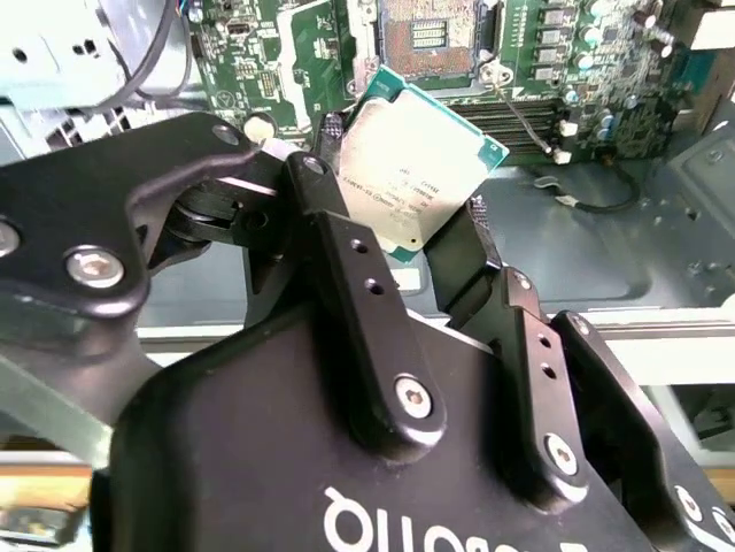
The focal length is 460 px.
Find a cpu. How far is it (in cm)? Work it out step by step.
Location: (419, 160)
Edge pixels: (345, 127), (459, 209)
Span in the image = sqrt((459 - 345)^2 + (209 - 127)^2) = 140 px
True span: about 4.6 cm
Distance = focal length * true span / span in the image = 460 * 4.6 / 140 = 15.1 cm
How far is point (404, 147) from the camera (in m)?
0.140
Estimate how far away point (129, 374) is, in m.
0.064
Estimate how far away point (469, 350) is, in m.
0.096
